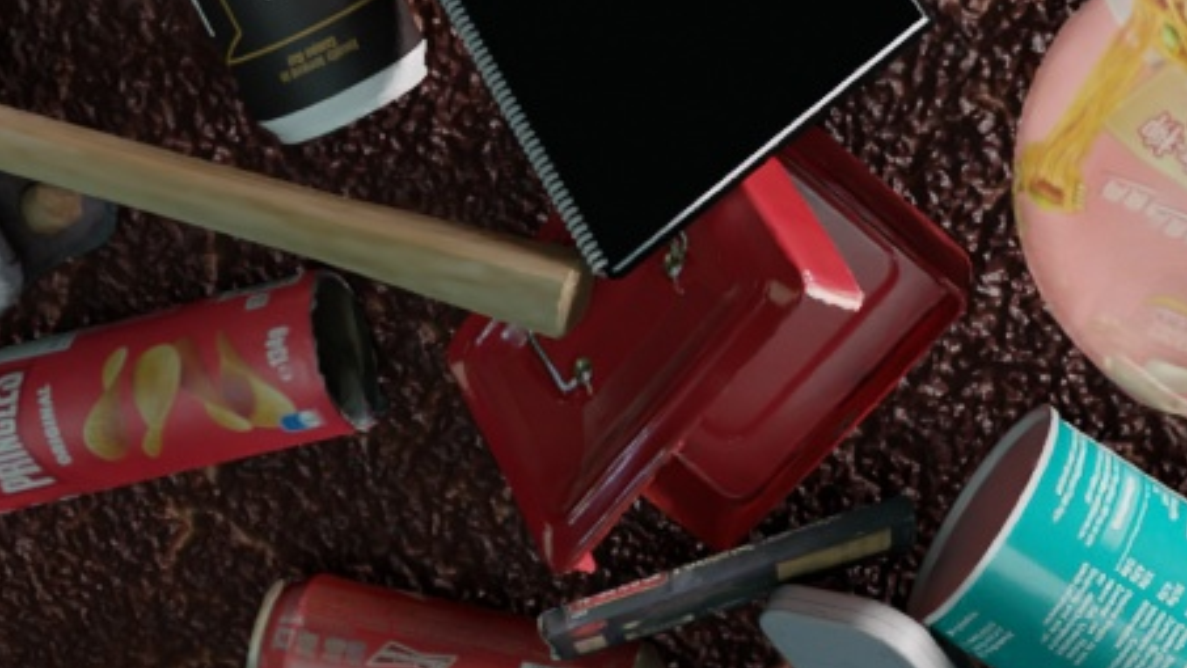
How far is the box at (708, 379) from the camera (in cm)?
92.2
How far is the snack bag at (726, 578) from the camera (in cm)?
95.0
